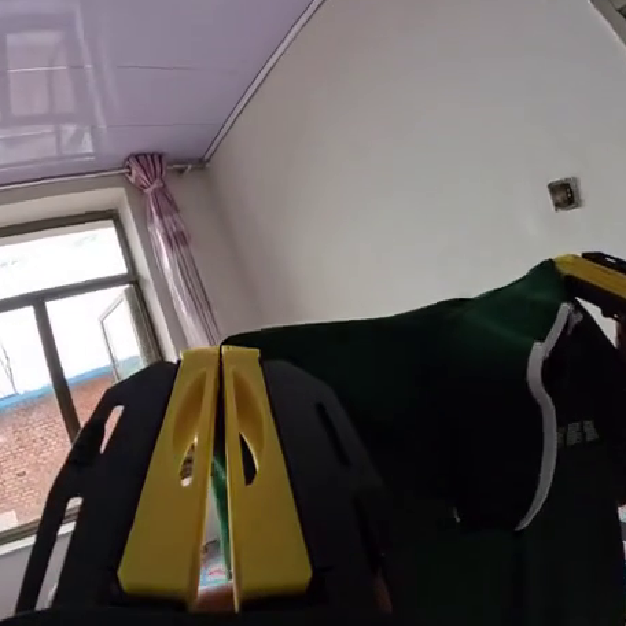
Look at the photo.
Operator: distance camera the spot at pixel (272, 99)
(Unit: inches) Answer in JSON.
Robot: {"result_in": 82.8}
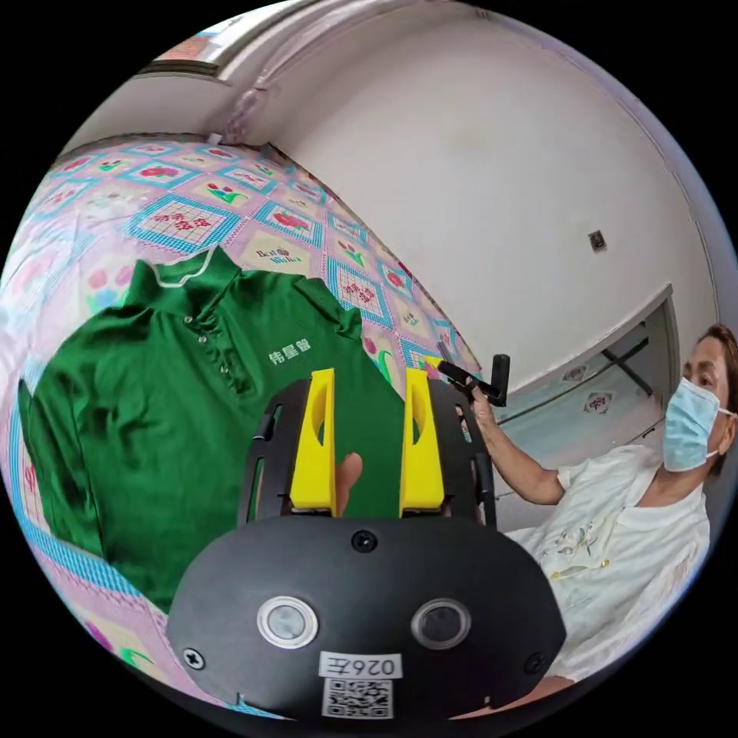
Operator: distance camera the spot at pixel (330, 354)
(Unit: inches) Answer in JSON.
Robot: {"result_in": 16.6}
